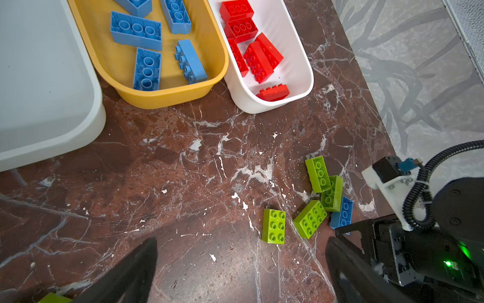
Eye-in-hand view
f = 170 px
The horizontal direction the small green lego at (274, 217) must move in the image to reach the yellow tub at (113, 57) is left.
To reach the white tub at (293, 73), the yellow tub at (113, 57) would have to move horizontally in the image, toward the right.
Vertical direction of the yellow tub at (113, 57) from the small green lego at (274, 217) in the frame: up
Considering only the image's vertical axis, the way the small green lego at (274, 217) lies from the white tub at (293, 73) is down.
